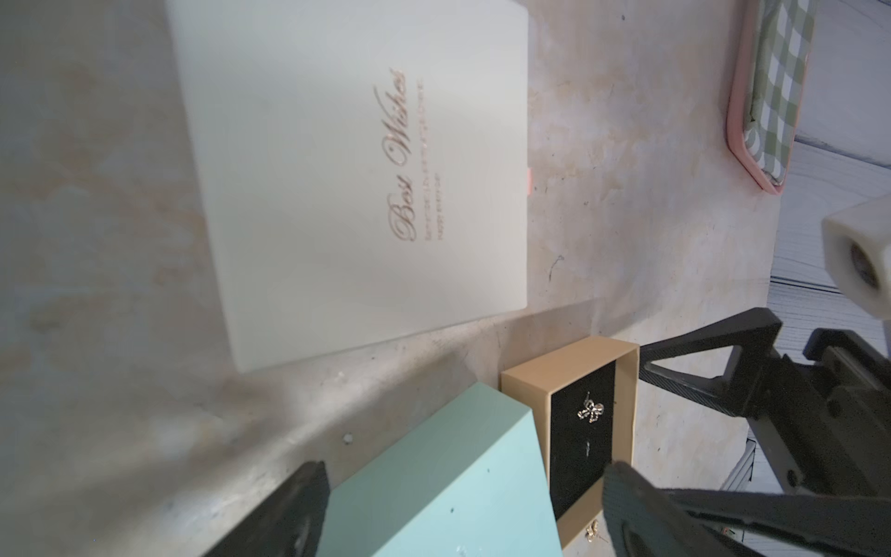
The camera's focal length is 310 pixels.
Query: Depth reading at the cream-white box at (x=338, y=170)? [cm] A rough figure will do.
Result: 7 cm
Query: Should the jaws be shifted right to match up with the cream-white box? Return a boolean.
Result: False
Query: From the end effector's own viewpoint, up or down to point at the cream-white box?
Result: Up
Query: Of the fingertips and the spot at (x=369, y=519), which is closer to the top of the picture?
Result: The fingertips
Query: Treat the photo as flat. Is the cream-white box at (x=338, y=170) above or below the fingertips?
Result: Above
